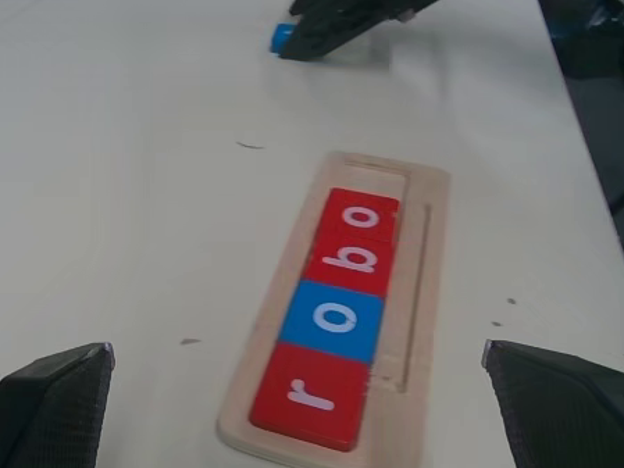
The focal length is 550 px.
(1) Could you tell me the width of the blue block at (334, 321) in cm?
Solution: 2.9 cm
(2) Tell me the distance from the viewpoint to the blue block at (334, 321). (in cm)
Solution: 17.5 cm
